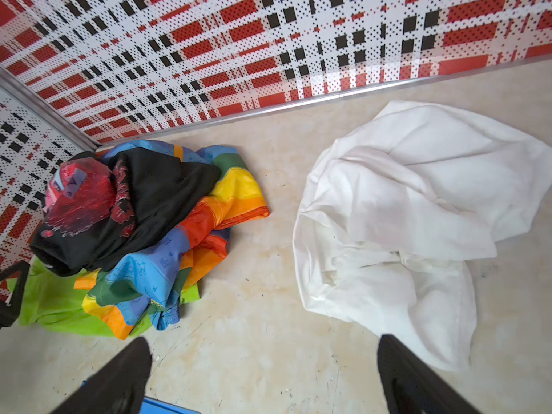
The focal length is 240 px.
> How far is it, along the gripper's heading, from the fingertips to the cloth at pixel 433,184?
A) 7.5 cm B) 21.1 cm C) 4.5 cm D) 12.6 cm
B
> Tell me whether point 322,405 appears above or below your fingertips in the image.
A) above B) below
B
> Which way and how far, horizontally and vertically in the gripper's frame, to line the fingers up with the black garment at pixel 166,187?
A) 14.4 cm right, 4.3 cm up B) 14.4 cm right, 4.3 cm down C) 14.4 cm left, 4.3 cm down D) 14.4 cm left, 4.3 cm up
C
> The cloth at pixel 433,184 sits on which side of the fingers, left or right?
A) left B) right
B
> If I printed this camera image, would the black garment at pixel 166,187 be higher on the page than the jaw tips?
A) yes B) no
A
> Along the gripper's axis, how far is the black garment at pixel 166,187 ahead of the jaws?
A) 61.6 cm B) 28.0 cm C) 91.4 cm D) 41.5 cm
B
